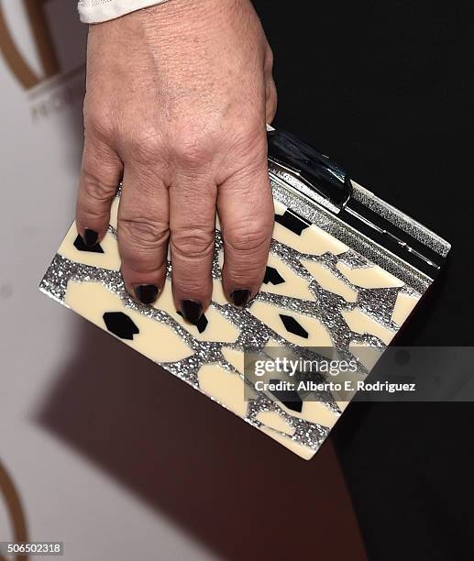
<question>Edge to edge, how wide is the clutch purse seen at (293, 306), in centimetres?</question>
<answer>14.5</answer>
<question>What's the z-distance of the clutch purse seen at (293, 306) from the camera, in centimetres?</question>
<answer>50.8</answer>
